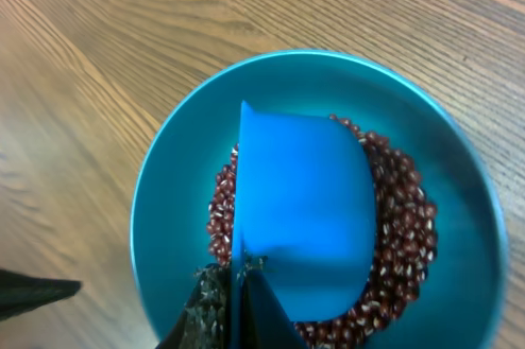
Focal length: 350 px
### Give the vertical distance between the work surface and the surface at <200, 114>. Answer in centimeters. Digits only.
9.1

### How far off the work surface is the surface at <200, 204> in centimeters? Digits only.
5.9

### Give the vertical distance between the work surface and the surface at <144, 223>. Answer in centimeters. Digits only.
9.7

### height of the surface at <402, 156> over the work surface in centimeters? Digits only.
4.9

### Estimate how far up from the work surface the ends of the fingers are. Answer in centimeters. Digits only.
16.1

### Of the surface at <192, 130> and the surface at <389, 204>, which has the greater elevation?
surface at <192, 130>

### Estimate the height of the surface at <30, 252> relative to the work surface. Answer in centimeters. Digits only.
0.0

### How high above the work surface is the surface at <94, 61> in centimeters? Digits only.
0.0

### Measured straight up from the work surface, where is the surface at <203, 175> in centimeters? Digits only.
6.3

